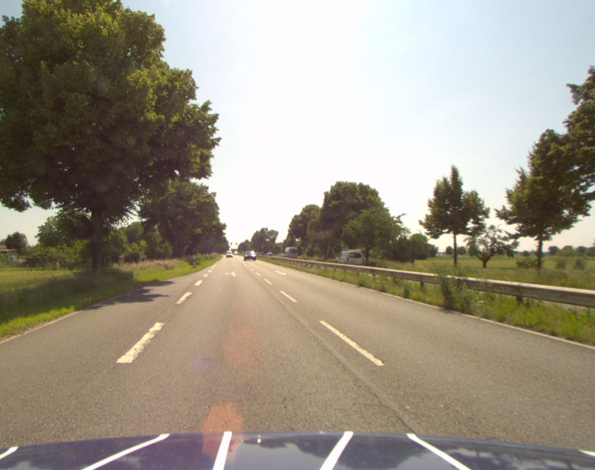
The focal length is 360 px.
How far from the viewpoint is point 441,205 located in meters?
37.9

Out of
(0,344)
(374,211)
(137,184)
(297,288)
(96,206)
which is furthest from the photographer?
(374,211)

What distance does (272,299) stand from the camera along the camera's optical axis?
11989mm

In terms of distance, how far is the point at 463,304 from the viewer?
937cm

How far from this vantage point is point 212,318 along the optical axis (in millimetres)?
8584

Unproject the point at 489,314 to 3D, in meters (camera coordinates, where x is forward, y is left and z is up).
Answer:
(8.64, -4.00, -1.76)

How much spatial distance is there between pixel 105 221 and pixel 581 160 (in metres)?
21.8

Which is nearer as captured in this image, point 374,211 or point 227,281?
point 227,281

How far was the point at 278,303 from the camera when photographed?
36.5 feet

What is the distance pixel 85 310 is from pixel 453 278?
1001 cm

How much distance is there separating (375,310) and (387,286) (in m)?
4.11

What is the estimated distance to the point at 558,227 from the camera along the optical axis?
28.9 meters

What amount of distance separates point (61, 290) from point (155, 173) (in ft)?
26.6

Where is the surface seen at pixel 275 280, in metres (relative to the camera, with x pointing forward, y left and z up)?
(19.41, 1.38, -2.47)

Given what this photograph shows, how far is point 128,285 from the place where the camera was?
53.9ft

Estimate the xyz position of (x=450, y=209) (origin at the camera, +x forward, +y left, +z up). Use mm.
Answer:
(38085, -14040, 2321)

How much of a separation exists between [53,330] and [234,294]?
23.0 ft

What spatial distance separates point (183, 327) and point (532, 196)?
1073 inches

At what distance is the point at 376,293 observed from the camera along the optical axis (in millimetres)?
13721

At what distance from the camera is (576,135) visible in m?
19.1

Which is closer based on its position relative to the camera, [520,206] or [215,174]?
[215,174]

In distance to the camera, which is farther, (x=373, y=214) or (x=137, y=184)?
(x=373, y=214)

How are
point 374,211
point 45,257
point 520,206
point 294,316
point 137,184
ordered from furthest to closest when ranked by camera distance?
point 374,211, point 45,257, point 520,206, point 137,184, point 294,316
